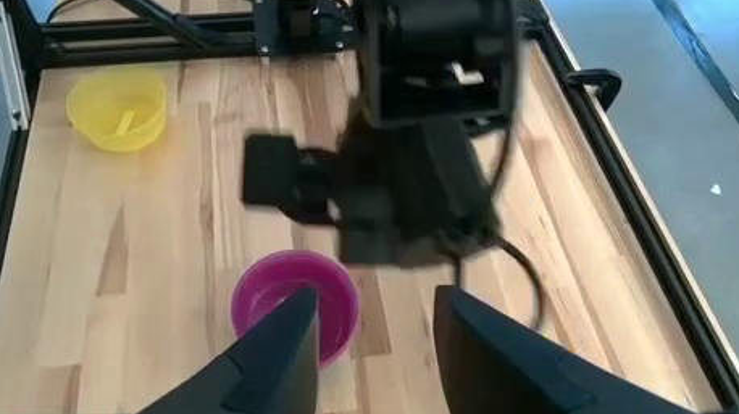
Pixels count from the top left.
Q1. Depth estimate for the point at <213, 65>, please. I need it in inches. A rough figure will do.
A1. 29 inches.

Q2. Find a purple bowl and give the pixel. Don't guess: give unknown if it isn't shown.
A2. <336, 310>

Q3. Is the point at <633, 37> further away from the camera than the point at <667, 176>?
A3. Yes.

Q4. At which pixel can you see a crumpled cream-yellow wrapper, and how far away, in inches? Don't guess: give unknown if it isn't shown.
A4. unknown

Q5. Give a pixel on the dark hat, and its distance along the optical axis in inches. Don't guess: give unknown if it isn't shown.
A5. unknown

